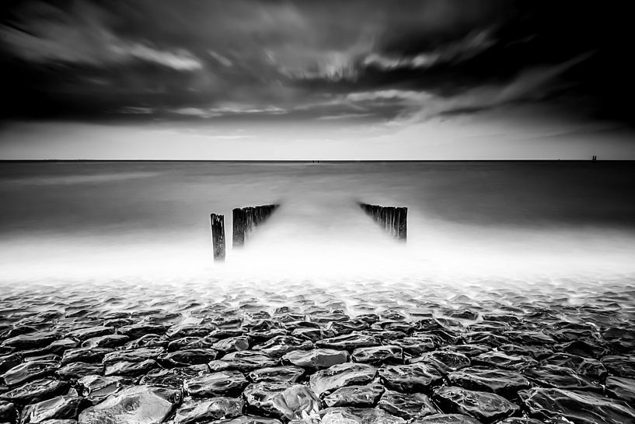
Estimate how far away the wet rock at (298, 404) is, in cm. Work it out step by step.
Endpoints: (271, 401), (319, 401)
True size ≈ 32.6 cm
Size in the image = 319 − 271 = 48 px
Focal length ≈ 360 px
Distance = focal length × true size ÷ size in the image = 360 × 32.6 ÷ 48 = 244.5 cm
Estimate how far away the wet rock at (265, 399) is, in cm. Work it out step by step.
Endpoints: (246, 387), (289, 386)
True size ≈ 30.4 cm
Size in the image = √((289 − 246)² + (387 − 386)²) = 43 px
Distance = focal length × true size ÷ size in the image = 360 × 30.4 ÷ 43 = 254.5 cm
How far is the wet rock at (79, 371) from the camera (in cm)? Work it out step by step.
Endpoints: (55, 373), (103, 365)
True size ≈ 37.9 cm
Size in the image = √((103 − 55)² + (373 − 365)²) = 49 px
Distance = focal length × true size ÷ size in the image = 360 × 37.9 ÷ 49 = 278.4 cm
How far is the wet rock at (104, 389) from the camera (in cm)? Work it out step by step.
Endpoints: (89, 400), (130, 378)
True size ≈ 33.8 cm
Size in the image = √((130 − 89)² + (400 − 378)²) = 47 px
Distance = focal length × true size ÷ size in the image = 360 × 33.8 ÷ 47 = 258.9 cm
